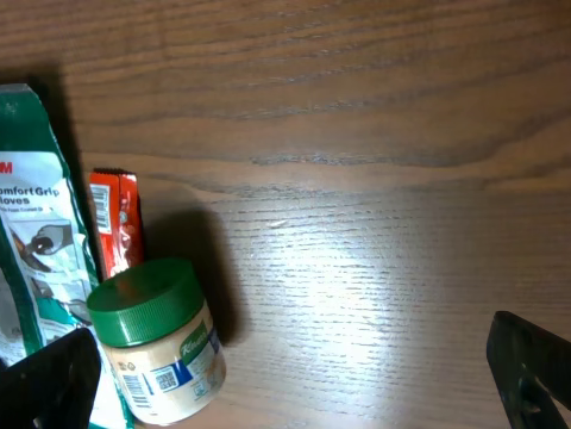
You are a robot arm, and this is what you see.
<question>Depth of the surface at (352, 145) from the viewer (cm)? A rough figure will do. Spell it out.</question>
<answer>Twenty-one centimetres</answer>
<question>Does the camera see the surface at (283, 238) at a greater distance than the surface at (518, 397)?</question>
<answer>Yes</answer>
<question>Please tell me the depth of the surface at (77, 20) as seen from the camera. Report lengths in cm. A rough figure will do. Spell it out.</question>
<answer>Twenty-two centimetres</answer>
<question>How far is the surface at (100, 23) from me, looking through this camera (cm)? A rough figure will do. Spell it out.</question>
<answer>Twenty-two centimetres</answer>
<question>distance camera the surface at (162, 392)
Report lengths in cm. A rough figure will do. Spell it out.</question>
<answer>Twenty-two centimetres</answer>
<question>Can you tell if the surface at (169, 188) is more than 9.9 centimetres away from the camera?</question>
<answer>Yes</answer>
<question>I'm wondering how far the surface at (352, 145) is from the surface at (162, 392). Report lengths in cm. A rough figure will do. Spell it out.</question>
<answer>Eighteen centimetres</answer>
